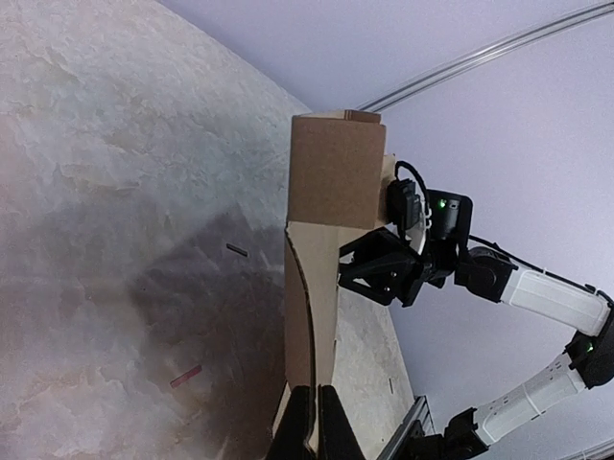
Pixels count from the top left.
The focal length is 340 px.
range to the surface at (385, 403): 0.525 meters.
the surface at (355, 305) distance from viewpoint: 0.570 meters.
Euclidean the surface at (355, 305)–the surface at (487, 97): 0.599 meters.
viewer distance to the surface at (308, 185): 0.140 meters.
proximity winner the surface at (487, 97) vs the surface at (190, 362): The surface at (190, 362).
